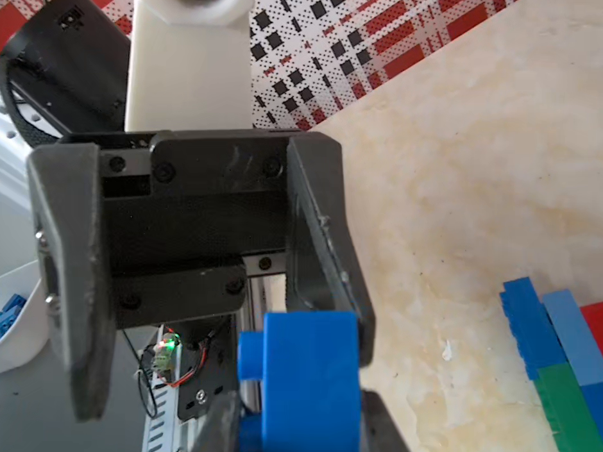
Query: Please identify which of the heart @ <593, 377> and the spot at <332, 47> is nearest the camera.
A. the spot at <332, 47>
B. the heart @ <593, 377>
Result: B
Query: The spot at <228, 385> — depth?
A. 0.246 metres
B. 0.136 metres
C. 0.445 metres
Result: C
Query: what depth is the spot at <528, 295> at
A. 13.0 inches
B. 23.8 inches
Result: A
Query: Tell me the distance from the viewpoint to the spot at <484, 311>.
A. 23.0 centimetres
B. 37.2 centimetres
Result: B
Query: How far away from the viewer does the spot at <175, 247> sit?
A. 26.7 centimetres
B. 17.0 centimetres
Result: B
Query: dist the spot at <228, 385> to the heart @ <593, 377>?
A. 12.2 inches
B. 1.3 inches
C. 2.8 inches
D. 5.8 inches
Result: A
